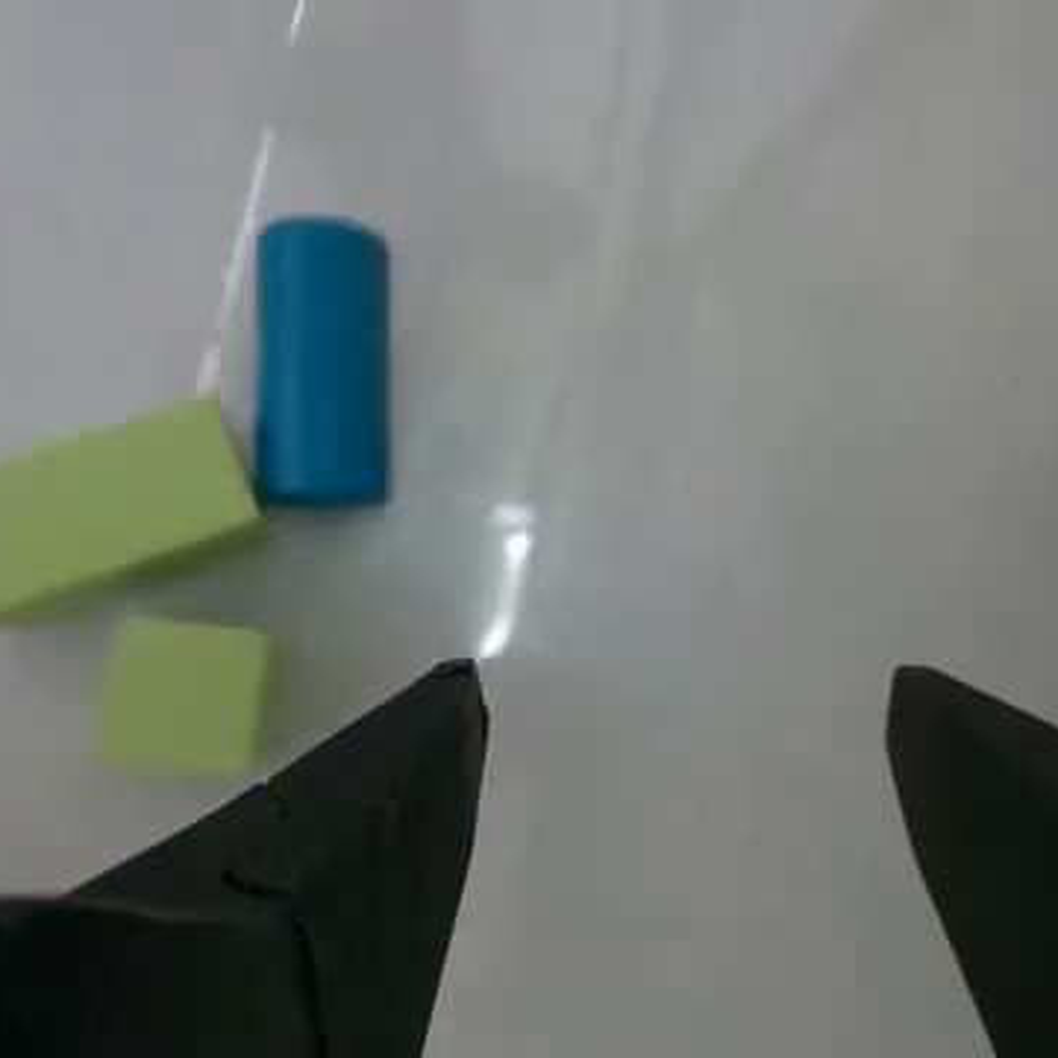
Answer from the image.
So the gripper opens to 60mm. Is the small square yellow-green block at column 189, row 697 too wide for it? Yes or no? no
The longer yellow-green block at column 86, row 509 is the goal: which vertical direction on screen gets the small square yellow-green block at column 189, row 697 there? up
